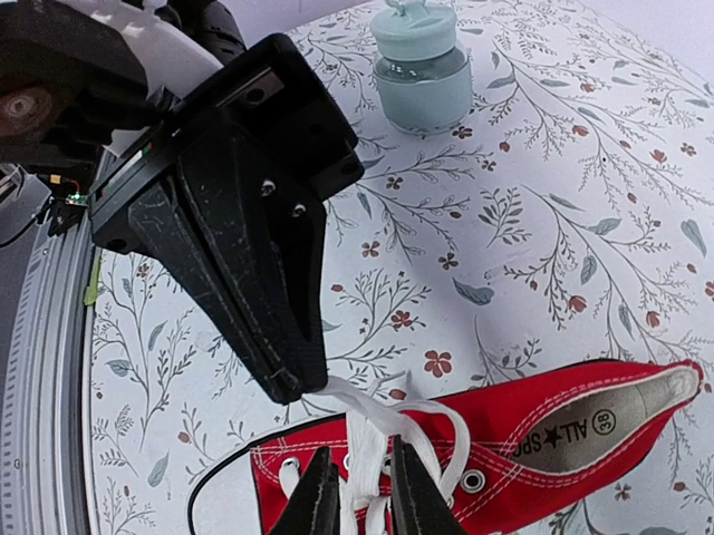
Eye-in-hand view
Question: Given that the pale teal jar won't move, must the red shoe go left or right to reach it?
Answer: left

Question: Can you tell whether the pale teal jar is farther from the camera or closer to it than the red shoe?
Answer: farther

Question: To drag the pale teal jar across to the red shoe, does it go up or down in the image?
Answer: down

